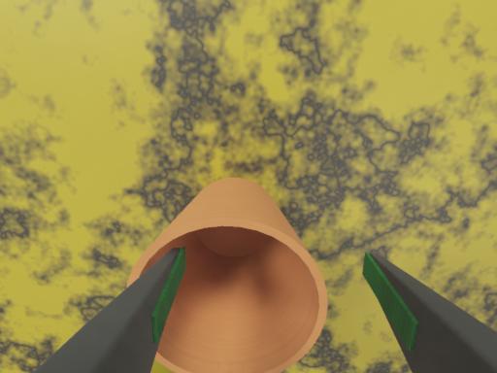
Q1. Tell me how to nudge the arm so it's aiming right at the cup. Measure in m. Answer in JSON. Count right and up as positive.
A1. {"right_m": -0.015, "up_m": -0.038}

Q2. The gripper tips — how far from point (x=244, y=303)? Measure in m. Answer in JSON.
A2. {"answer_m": 0.052}

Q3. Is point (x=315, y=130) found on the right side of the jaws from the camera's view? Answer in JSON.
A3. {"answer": true}

